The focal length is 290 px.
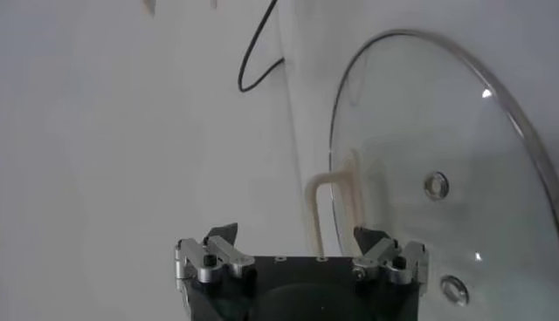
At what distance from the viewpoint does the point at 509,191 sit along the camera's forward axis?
0.13 m

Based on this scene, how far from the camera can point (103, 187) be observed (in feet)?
1.79

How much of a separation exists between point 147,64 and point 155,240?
0.35m

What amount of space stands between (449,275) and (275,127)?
472 mm

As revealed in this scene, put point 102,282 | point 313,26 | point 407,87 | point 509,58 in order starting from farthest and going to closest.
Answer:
point 102,282, point 313,26, point 407,87, point 509,58

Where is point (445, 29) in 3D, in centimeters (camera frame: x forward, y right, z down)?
(15.4, 8.9, -7.2)

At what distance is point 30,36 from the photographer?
54.1cm

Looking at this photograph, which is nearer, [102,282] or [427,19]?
[427,19]

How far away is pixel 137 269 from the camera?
1.801 feet

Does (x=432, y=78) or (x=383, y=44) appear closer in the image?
(x=432, y=78)

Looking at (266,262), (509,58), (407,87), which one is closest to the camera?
(509,58)

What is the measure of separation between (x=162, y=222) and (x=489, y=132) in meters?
0.56

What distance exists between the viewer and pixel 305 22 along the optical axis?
409mm

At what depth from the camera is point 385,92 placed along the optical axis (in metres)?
0.22

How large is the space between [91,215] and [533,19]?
2.123 ft

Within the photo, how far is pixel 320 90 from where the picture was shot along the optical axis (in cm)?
38.7

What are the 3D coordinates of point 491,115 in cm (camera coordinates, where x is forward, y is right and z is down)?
(13.2, 9.7, -2.1)

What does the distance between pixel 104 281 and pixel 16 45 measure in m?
0.47

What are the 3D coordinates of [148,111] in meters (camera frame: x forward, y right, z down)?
(0.567, -0.264, -0.100)

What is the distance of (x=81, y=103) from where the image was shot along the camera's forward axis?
1.795 feet

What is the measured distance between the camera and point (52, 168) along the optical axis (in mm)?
532

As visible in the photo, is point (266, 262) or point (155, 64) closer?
point (266, 262)

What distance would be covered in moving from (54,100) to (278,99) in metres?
0.43
